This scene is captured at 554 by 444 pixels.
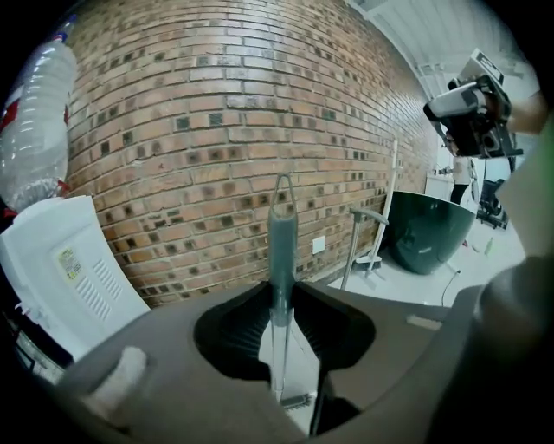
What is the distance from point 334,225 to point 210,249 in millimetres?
641

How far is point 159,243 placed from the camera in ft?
1.25

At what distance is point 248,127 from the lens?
0.39 meters

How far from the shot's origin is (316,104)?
17.48 inches

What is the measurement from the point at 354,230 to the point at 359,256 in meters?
0.80

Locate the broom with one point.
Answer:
[282, 243]

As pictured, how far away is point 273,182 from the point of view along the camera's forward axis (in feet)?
1.62

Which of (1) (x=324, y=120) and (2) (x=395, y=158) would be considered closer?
(1) (x=324, y=120)

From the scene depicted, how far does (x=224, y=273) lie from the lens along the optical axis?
53.3cm

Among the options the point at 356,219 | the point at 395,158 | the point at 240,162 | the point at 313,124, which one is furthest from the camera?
the point at 395,158

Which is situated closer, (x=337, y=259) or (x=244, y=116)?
(x=244, y=116)

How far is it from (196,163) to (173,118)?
171 millimetres

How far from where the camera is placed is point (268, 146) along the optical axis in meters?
0.44

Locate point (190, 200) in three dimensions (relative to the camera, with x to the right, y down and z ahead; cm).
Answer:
(-30.1, -6.8, 39.0)

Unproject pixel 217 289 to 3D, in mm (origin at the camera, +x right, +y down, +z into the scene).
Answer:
(-289, 322, 544)

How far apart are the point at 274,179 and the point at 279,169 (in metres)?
0.04

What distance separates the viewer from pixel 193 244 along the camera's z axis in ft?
1.44

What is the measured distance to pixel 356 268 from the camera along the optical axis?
33.61 inches
